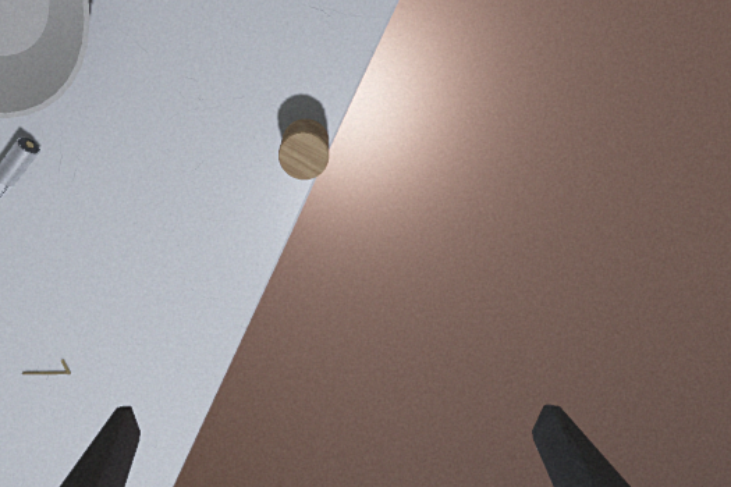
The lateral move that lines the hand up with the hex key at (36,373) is twenty-six centimetres to the left.
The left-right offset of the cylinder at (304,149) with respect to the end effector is one centimetre to the left.
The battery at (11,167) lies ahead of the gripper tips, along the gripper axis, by twenty centimetres.
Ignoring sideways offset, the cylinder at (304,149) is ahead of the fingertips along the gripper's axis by eighteen centimetres.
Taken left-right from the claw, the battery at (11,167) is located twenty centimetres to the left.
